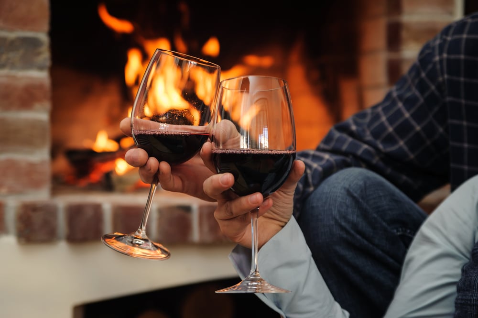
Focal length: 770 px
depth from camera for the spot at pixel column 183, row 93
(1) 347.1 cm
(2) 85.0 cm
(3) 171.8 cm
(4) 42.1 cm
(2) 85.0 cm
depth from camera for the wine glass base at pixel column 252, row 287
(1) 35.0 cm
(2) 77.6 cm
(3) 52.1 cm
(2) 77.6 cm
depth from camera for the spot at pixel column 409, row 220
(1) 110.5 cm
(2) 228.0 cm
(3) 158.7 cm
(1) 110.5 cm
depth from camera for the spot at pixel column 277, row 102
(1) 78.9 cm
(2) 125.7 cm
(1) 78.9 cm
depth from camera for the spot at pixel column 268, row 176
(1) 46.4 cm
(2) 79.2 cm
(2) 79.2 cm
